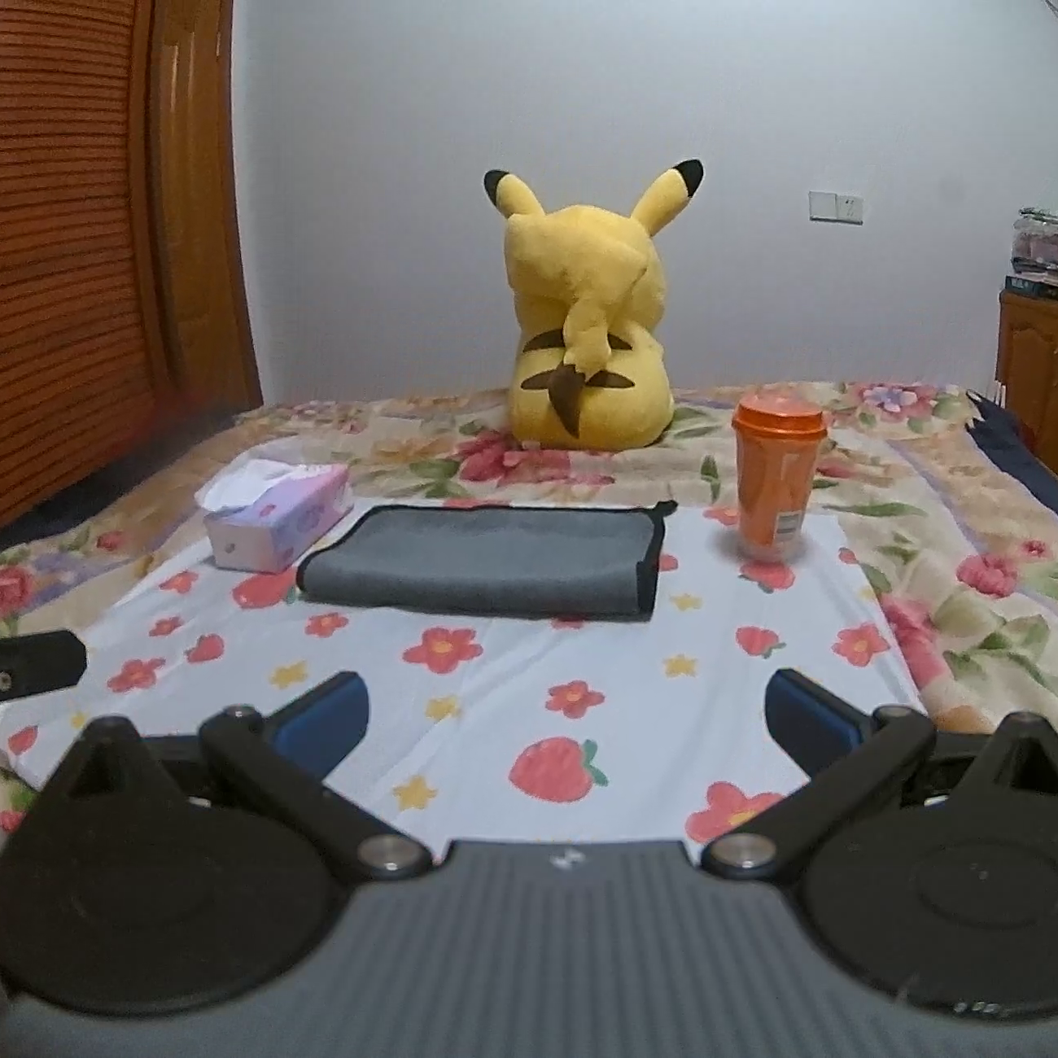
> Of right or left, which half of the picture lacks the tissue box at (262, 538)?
Right.
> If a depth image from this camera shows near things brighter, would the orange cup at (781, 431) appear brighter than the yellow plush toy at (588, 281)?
Yes.
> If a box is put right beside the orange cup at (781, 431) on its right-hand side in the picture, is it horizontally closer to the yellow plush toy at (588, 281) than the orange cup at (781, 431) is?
No.
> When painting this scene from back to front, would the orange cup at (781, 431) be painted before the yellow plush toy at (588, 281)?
No.
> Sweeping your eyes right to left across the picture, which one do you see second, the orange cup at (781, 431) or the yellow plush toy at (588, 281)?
The yellow plush toy.
